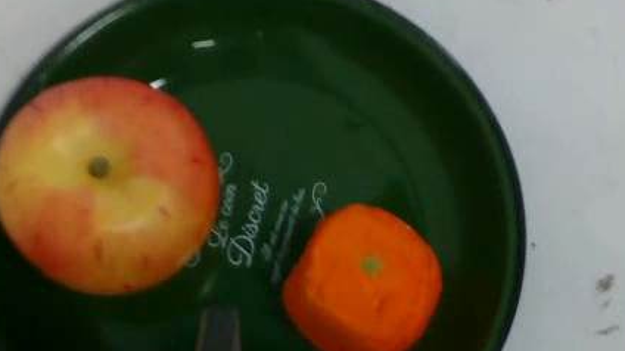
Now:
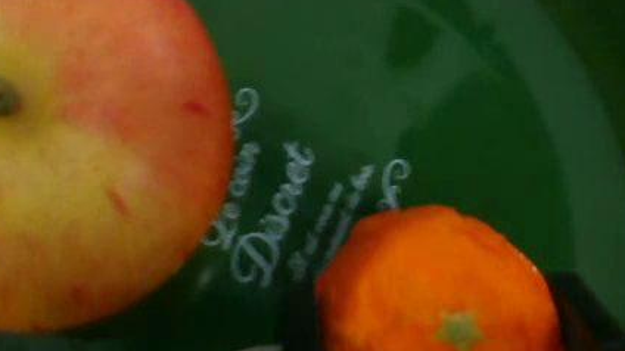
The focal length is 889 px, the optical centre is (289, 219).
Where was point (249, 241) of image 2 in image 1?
[236, 240]
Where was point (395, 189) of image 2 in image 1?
[320, 200]
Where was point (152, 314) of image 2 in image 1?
[185, 289]
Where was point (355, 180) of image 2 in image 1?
[296, 197]
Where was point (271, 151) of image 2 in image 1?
[244, 187]
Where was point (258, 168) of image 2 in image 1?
[237, 198]
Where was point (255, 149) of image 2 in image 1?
[234, 187]
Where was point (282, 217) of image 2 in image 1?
[254, 224]
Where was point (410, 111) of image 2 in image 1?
[322, 155]
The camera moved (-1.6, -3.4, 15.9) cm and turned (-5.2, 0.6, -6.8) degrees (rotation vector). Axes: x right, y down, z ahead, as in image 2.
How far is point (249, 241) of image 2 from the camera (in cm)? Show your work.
Match in image 1: (236, 240)
Lens distortion: small
Corrected for the turn = (236, 240) rotated by (5.2, -0.6, 6.8) degrees = (229, 152)
Shift in y = 152 − 241 = -89 px
Pixels from centre = 152 − 219 = -67 px
Depth = (focal length × move down − pixels from centre × move ahead) / shift = (889 × (-3.4) − (-67) × 15.9) / (-89) = (-3022.6 − (-1065.3)) / (-89) = -1957.3 / (-89) = 22.0 cm
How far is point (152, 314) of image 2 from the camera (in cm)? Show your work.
Match in image 1: (185, 289)
Lens distortion: small
Corrected for the turn = (185, 289) rotated by (5.2, -0.6, 6.8) degrees = (173, 195)
Shift in y = 195 − 314 = -119 px
Pixels from centre = 195 − 219 = -24 px
Depth = (focal length × move down − pixels from centre × move ahead) / shift = (889 × (-3.4) − (-24) × 15.9) / (-119) = (-3022.6 − (-381.6)) / (-119) = -2641 / (-119) = 22.2 cm
